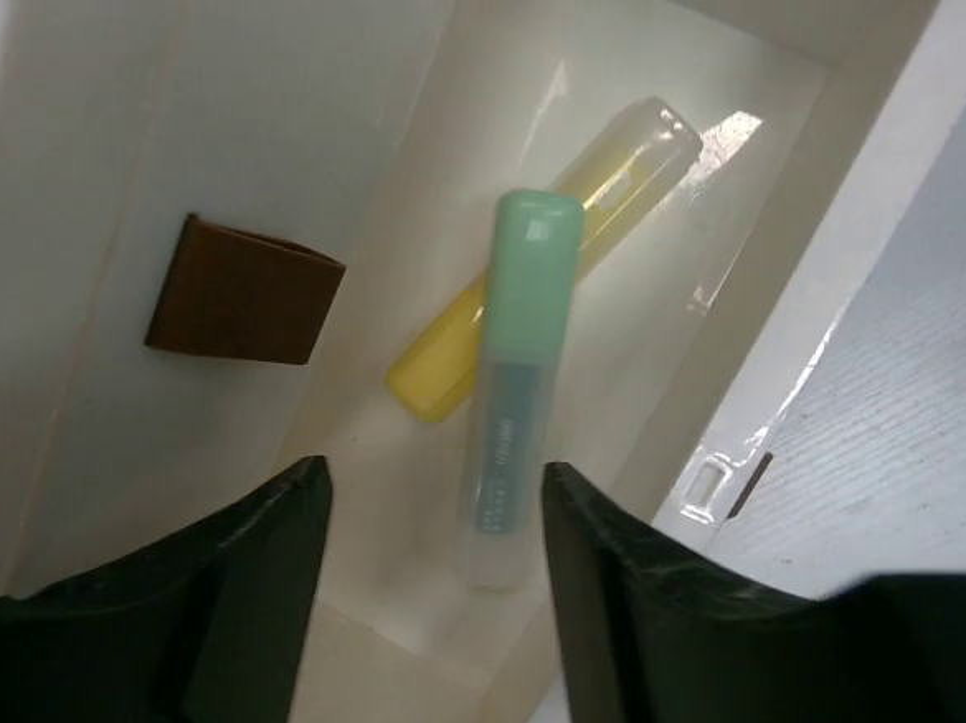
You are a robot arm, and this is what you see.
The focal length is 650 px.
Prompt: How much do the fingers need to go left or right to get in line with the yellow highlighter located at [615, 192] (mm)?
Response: Right by 54 mm

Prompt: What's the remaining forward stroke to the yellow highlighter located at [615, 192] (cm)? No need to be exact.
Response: 10 cm

